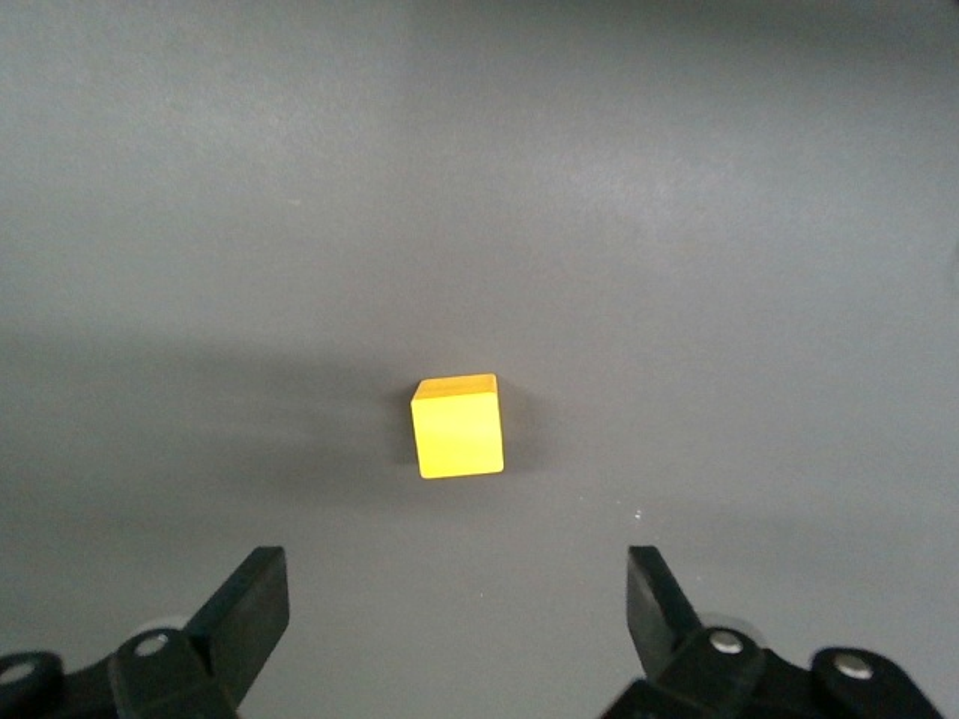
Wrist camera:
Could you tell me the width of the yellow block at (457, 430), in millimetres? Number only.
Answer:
50
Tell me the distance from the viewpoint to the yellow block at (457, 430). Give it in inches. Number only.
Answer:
13.3
